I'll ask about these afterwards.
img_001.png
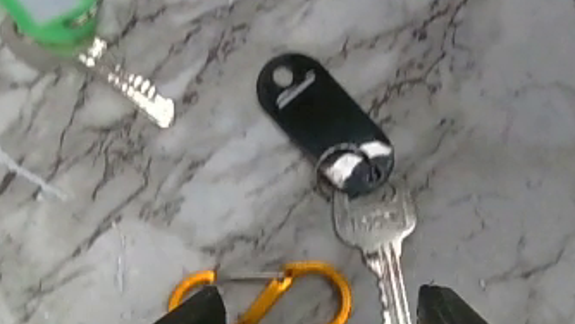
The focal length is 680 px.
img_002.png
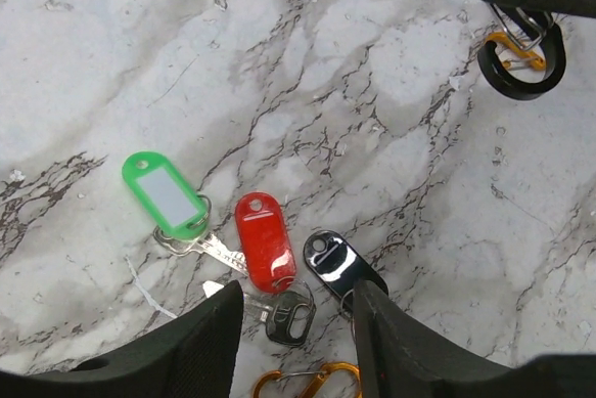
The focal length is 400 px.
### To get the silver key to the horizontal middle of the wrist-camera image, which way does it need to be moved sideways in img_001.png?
left

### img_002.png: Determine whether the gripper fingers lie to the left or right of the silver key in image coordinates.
right

